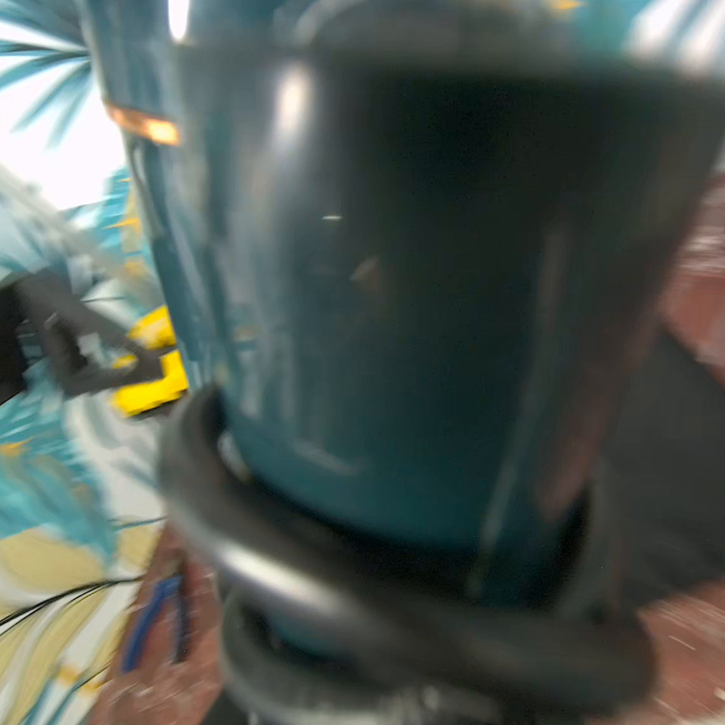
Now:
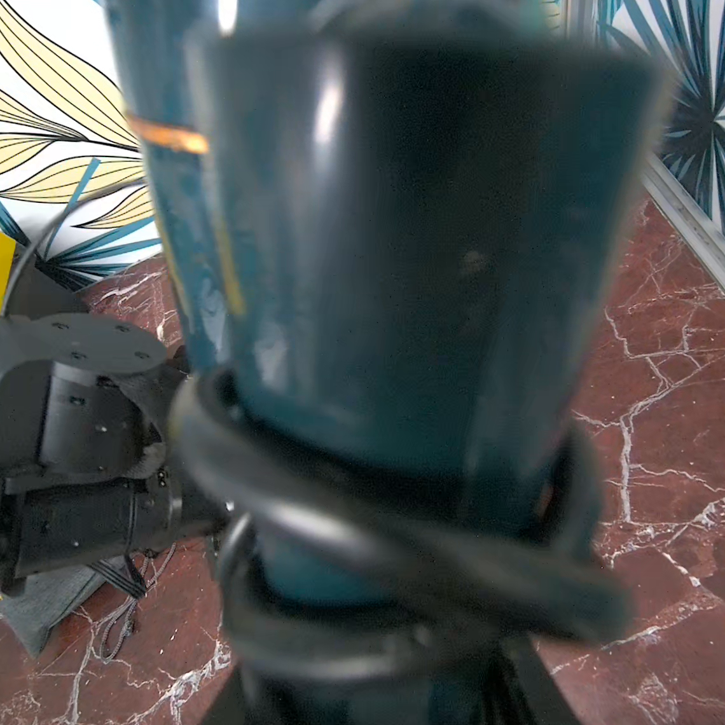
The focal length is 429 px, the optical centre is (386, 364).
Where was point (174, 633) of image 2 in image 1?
hidden
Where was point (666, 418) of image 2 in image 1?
out of view
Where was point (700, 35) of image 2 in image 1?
out of view
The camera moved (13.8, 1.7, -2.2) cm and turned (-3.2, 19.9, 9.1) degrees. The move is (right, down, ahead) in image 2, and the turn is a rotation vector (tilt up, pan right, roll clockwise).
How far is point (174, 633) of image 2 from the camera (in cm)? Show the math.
Match in image 1: hidden, so can't triangulate
Estimated depth ≈ 43.1 cm
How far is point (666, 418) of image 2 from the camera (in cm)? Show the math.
Match in image 1: out of view, so can't triangulate
Estimated depth ≈ 37.2 cm
